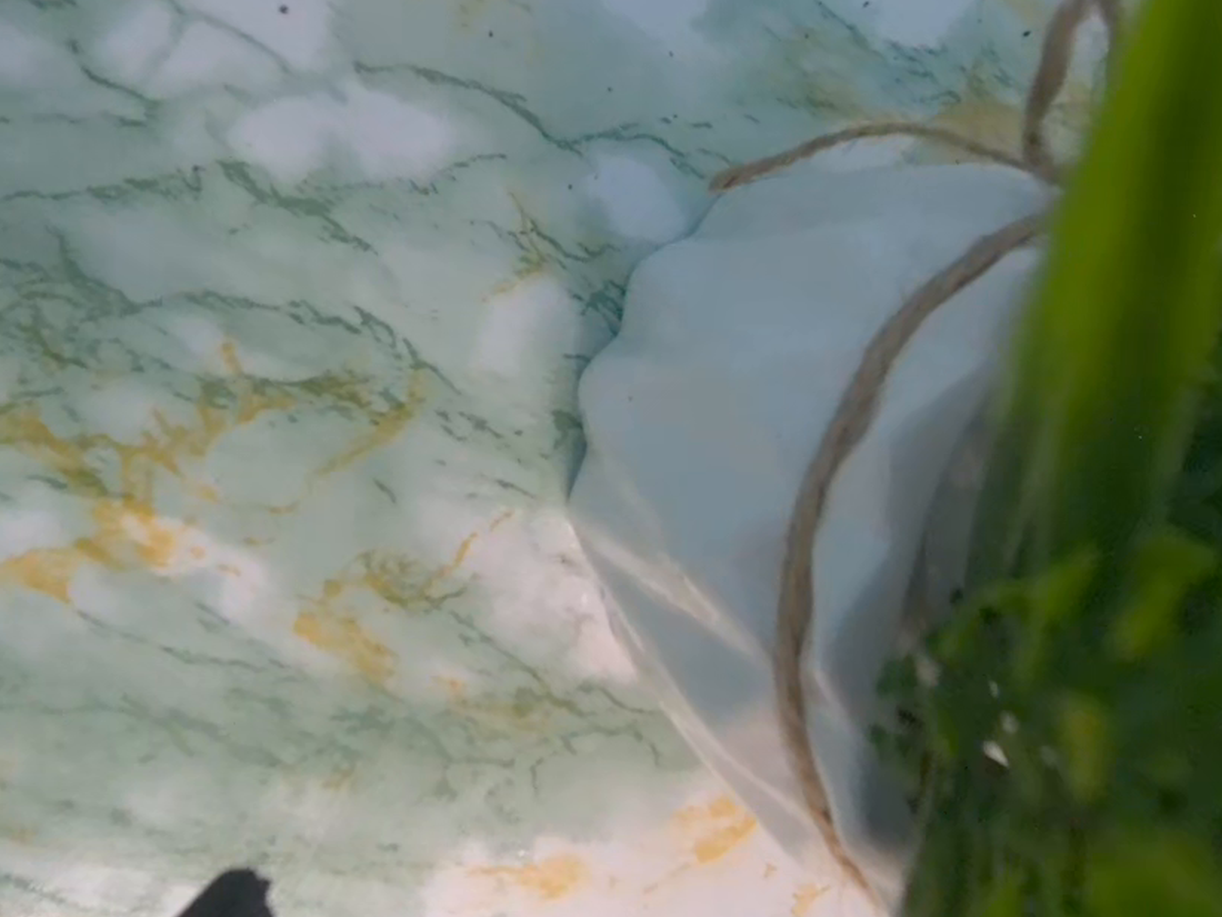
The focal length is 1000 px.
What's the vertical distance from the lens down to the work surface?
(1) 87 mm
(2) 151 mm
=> (2)
